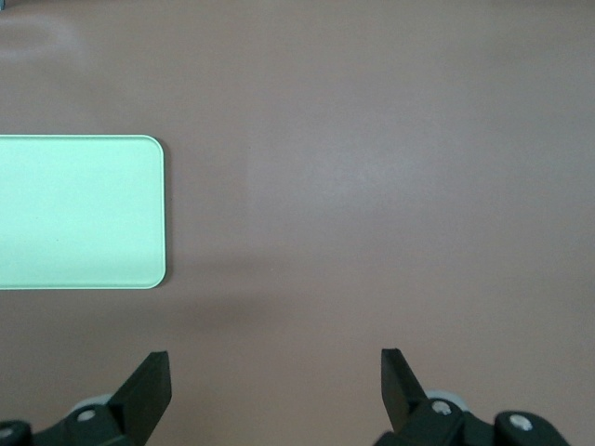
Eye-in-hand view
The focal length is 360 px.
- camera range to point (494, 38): 623 millimeters
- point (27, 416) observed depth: 643 millimeters
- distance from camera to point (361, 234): 637 millimeters
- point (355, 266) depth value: 639 millimeters
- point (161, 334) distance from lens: 640 millimeters
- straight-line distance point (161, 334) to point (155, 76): 452 millimeters
